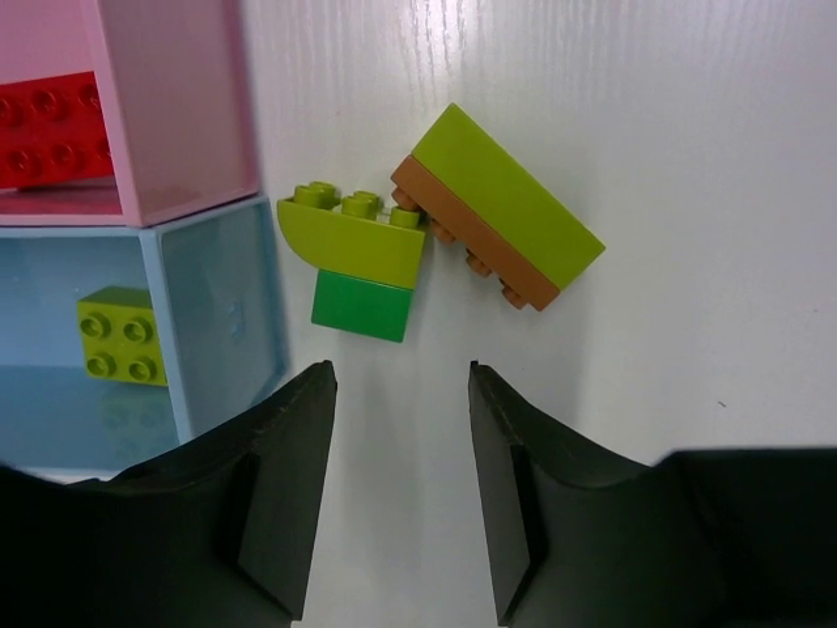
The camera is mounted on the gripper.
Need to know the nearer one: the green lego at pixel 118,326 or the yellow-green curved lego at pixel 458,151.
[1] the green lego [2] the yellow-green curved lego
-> 2
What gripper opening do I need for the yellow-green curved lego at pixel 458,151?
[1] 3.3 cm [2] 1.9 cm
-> 2
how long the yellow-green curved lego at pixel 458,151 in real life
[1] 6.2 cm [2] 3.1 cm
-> 1
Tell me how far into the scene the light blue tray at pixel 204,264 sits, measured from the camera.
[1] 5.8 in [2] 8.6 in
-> 1
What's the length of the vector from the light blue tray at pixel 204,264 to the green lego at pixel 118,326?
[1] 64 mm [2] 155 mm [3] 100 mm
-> 1
